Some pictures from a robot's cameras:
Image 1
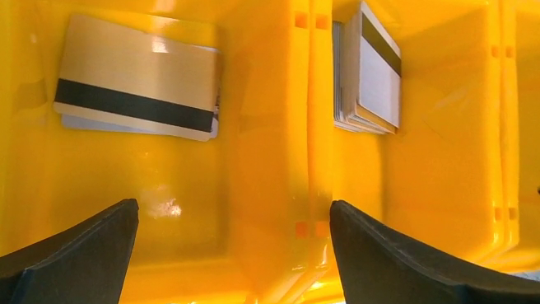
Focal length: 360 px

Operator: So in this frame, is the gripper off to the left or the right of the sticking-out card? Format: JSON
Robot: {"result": "right"}
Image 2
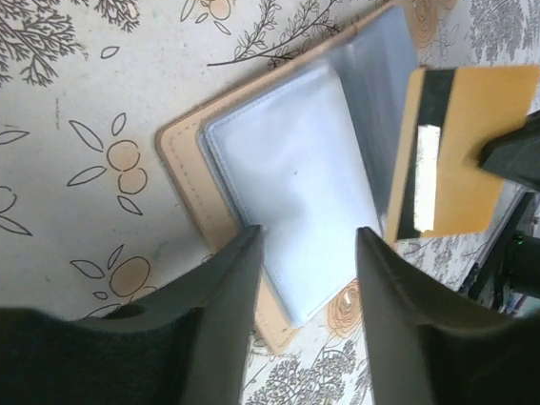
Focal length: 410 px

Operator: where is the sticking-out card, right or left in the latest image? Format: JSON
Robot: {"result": "right"}
